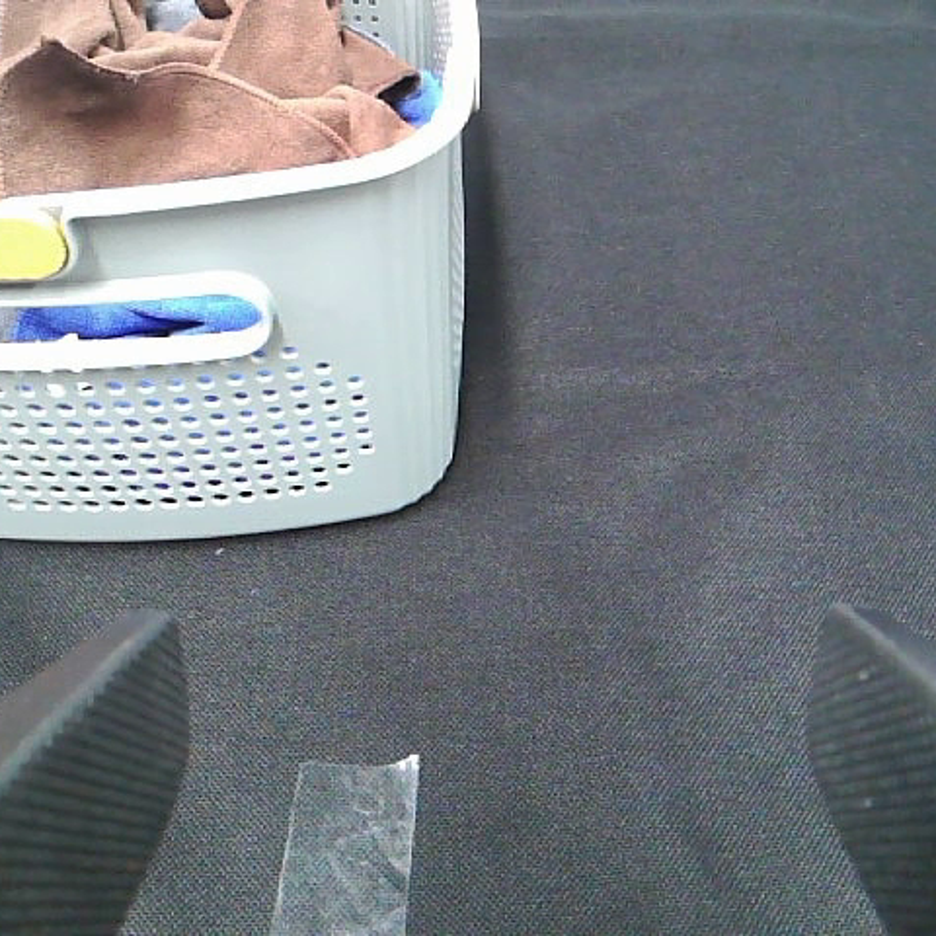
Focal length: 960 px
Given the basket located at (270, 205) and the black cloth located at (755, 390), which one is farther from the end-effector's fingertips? black cloth
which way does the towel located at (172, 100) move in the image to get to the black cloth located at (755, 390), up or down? down
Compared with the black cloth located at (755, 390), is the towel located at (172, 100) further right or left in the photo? left
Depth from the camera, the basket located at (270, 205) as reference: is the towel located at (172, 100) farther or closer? farther
